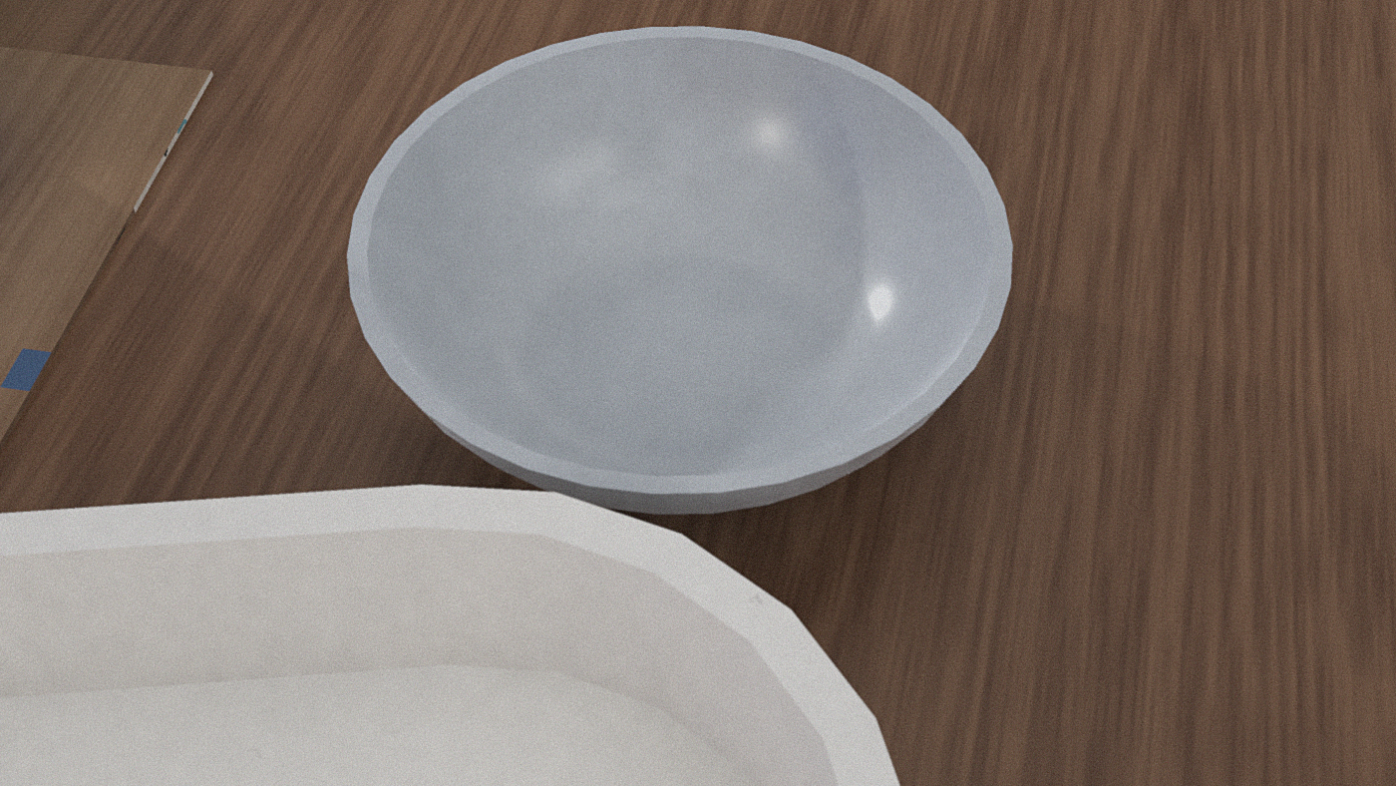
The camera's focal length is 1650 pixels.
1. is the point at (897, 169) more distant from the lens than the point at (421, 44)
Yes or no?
no
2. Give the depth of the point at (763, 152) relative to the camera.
29.1 cm
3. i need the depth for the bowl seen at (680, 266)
28.7 cm
